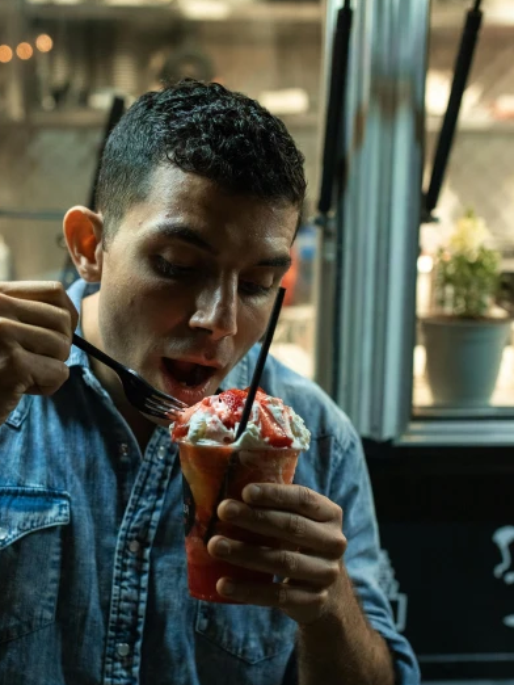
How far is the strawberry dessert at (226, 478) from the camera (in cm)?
107.9
